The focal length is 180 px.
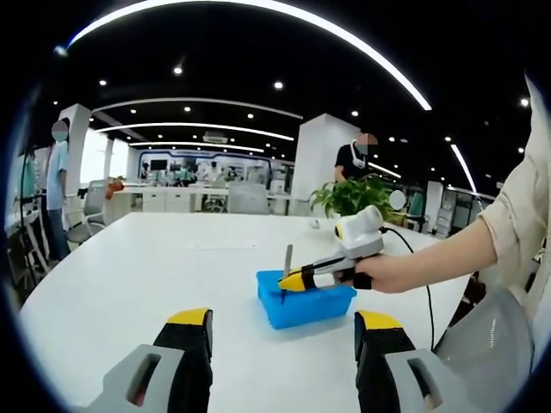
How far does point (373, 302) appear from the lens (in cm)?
36.0

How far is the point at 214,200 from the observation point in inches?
174.18

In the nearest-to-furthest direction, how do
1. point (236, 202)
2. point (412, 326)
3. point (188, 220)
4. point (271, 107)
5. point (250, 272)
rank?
point (412, 326)
point (250, 272)
point (188, 220)
point (236, 202)
point (271, 107)

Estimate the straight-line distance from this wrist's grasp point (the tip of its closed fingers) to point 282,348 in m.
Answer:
0.166

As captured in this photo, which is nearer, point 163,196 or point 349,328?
point 349,328

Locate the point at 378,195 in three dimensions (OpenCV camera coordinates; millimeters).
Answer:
(400, -126, 712)

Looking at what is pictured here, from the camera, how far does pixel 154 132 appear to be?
4179 millimetres

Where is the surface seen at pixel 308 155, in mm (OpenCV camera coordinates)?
(461, -1421, 3514)

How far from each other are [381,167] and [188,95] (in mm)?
5118

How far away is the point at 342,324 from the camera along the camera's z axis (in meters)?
0.286

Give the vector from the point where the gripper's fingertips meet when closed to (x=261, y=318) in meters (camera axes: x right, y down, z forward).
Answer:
(-0.047, 0.106, 0.171)

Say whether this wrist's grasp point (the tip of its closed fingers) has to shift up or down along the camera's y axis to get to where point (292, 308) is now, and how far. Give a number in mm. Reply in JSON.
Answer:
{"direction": "down", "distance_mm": 69}

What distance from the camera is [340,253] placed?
32.0 centimetres

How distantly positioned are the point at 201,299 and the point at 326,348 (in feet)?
0.790

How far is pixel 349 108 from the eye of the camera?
9.236 feet

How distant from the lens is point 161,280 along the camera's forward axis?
32.2cm

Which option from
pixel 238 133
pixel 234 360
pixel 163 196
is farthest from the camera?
pixel 238 133

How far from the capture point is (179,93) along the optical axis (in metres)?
2.403

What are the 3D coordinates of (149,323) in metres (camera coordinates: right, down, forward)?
(-0.222, 0.159, 0.200)

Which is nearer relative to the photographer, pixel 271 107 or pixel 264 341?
pixel 264 341

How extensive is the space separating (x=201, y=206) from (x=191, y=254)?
14.407ft

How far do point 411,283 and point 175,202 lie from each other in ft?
9.080

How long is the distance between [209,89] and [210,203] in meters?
2.807

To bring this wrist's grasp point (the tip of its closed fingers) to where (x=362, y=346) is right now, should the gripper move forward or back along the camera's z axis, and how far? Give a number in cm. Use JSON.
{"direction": "back", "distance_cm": 3.8}

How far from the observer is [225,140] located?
188.11 inches

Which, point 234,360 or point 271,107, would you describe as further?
point 271,107

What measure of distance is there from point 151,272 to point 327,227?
3.184 ft
